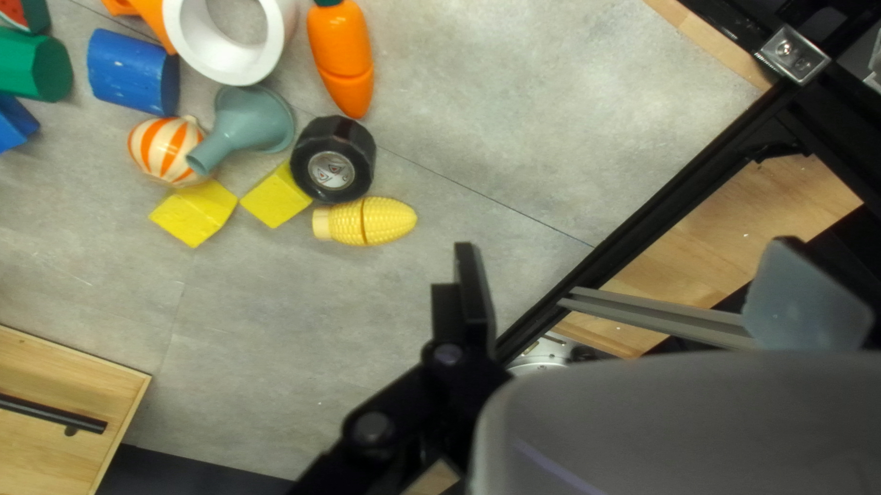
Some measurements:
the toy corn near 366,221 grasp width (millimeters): 35
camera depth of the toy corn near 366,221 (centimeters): 36.2
